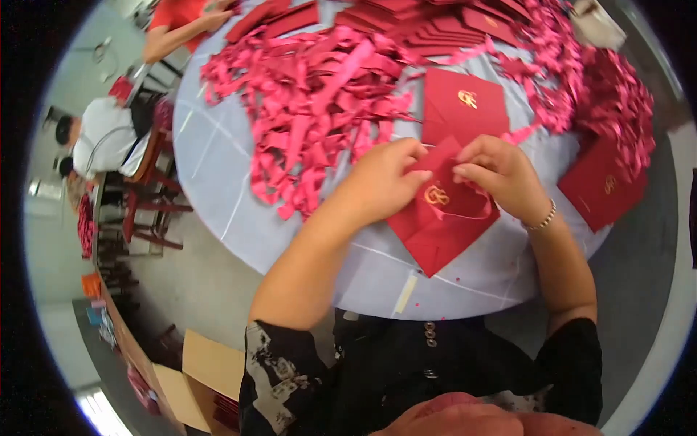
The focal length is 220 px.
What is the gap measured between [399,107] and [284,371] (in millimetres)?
378

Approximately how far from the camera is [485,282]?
282mm

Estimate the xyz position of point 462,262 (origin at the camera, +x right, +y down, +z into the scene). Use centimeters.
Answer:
(13.2, 6.2, 28.9)

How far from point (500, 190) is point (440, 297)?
16.7cm

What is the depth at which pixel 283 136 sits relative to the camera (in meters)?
0.29

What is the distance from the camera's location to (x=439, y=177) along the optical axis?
27.1 cm

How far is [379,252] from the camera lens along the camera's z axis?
0.30 meters

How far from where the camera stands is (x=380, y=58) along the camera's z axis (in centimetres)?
26.0

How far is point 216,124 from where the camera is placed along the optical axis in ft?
1.16

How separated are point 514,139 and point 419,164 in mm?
185

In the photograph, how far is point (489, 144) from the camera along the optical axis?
0.692 ft

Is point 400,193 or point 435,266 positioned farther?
point 435,266

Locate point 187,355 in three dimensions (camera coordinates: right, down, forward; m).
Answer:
(-0.633, 0.483, 0.475)

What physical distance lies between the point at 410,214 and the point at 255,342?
25.3cm

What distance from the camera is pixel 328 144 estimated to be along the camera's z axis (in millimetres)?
287

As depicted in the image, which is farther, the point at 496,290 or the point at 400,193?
the point at 496,290

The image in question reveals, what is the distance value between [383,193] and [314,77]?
218 millimetres

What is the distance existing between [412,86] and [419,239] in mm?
241

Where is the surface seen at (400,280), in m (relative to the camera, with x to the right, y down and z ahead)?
(0.046, 0.086, 0.298)

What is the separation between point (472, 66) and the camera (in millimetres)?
300
